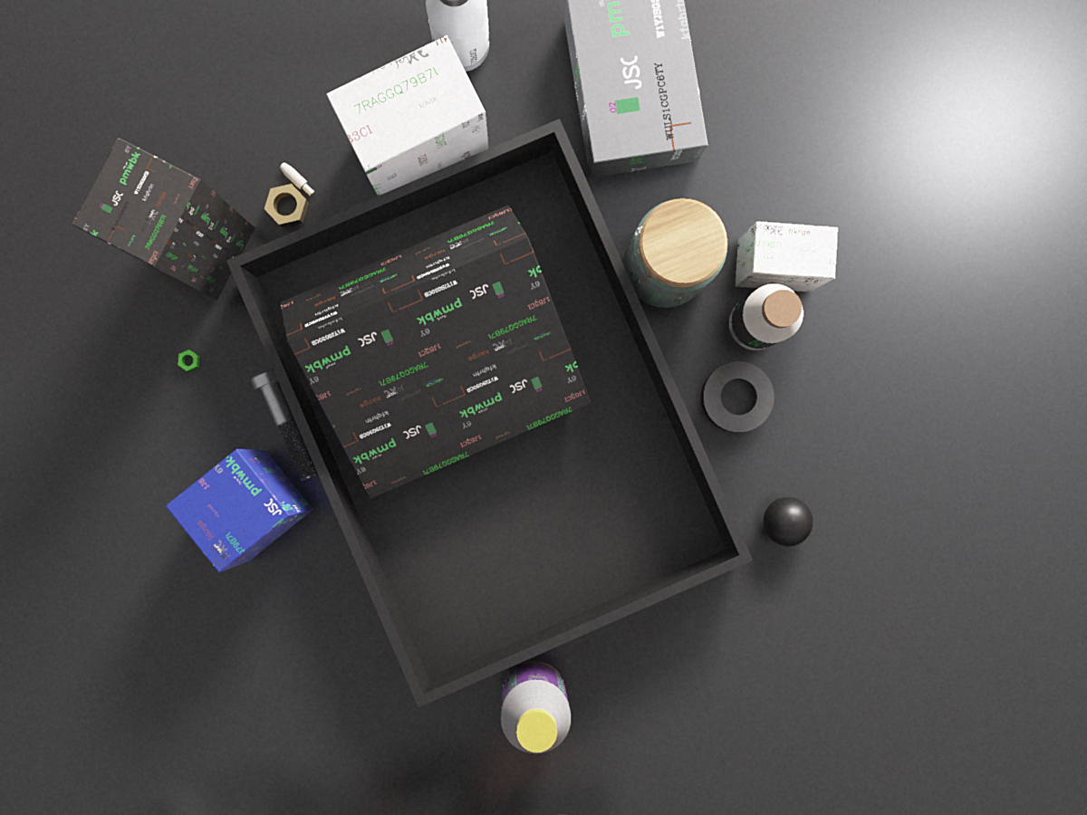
Q1. So how far away from us is the bolt near (283,421) in this picture?
[1] 116.1 centimeters
[2] 55.2 centimeters
[3] 168.3 centimeters
[4] 80.1 centimeters
A1. 1

Q2. What's the camera depth reading for the jar near (675,253)?
[1] 257.5 centimeters
[2] 164.8 centimeters
[3] 105.5 centimeters
A2. 3

Q3. How far into the scene is the box near (436,351), counting from the camera?
[1] 304.0 centimeters
[2] 180.1 centimeters
[3] 106.7 centimeters
[4] 513.1 centimeters
A3. 3

Q4. Pixel (310,680) is less than 65 centimeters from camera, true?
[1] Yes
[2] No
A4. 2

Q5. What's the distance from my viewpoint to pixel (439,770)?
[1] 200.3 centimeters
[2] 117.2 centimeters
A5. 2

Q6. Say how far pixel (899,582) is from the box near (436,351).
[1] 9.7 centimeters
[2] 46.2 centimeters
[3] 27.5 centimeters
[4] 16.3 centimeters
A6. 2

Q7. Report the depth value at pixel (899,582).
[1] 26.2 centimeters
[2] 118.6 centimeters
[3] 71.7 centimeters
[4] 43.4 centimeters
A7. 2

